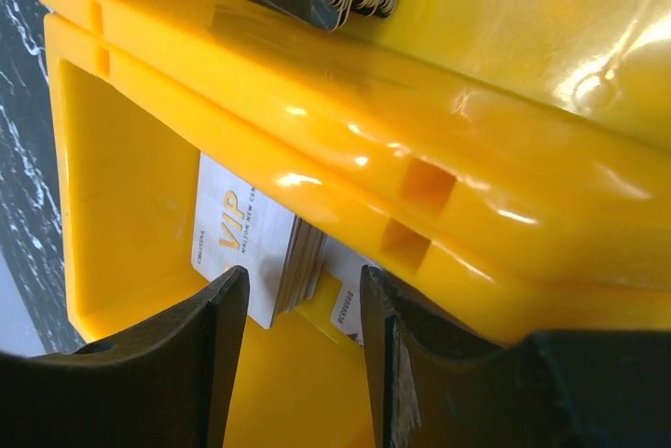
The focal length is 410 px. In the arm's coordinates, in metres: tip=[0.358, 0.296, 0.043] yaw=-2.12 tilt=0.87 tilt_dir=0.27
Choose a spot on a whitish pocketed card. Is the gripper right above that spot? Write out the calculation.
Whitish pocketed card: at (241, 221)
Where the gripper would land: (301, 276)
Error right in the image: about -0.023 m
Error up in the image: about 0.018 m
Image right, in the arm's axes = (cos(yaw), sin(yaw)) = (cos(-2.12), sin(-2.12)) = (-0.522, -0.853)
Image up, in the arm's axes = (-sin(yaw), cos(yaw)) = (0.853, -0.522)
Move = error right * image right + error up * image up = -0.023 * (-0.522, -0.853) + 0.018 * (0.853, -0.522) = (0.027, 0.010) m
New position = tip + move = (0.358, 0.296) + (0.027, 0.010) = (0.385, 0.306) m
Length of the move = sqrt(0.027^2 + 0.010^2) = 0.029 m
Lined up (within 0.02 m)? 0.029 >= 0.02, so no
